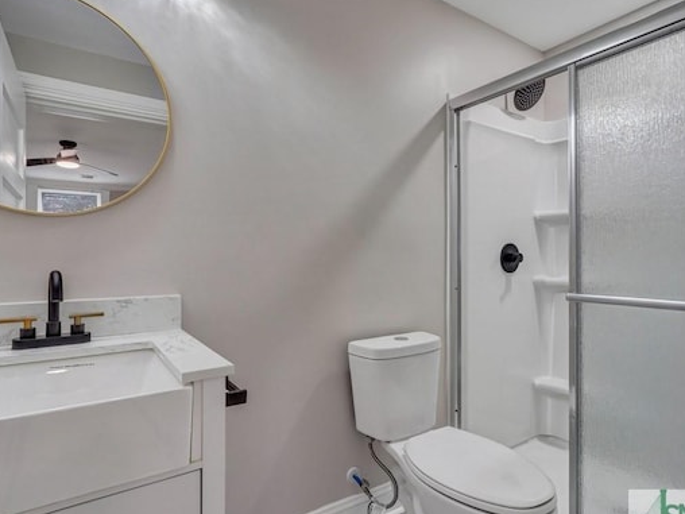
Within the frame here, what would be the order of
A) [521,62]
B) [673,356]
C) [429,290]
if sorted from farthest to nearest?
[521,62]
[429,290]
[673,356]

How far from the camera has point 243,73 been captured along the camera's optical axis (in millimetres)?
1453

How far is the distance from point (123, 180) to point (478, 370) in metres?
1.82

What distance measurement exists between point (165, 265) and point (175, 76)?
2.06 ft

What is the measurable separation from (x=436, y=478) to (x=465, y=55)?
1999 mm

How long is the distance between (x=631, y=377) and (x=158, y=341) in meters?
1.53

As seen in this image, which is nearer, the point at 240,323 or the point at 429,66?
the point at 240,323

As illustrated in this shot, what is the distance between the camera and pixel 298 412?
157 centimetres

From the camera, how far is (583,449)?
1.47 metres

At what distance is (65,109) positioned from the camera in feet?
3.81

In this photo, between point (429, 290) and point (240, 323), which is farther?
point (429, 290)

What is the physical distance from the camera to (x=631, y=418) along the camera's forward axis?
4.50 feet

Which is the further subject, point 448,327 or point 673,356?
point 448,327

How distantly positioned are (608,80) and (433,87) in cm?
79

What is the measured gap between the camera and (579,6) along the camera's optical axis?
6.81 feet

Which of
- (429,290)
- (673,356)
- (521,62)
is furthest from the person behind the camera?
(521,62)

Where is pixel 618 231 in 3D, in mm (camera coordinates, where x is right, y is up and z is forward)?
(950, 88, 1395)

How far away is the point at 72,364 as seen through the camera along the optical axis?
3.28ft

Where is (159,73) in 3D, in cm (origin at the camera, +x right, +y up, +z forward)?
(-59, 59, 128)

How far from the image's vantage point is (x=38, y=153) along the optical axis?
44.2 inches

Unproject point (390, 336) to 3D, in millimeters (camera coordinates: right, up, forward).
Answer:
(209, -351, 1760)

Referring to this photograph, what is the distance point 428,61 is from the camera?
198cm

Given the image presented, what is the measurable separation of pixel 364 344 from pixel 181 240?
0.81 m
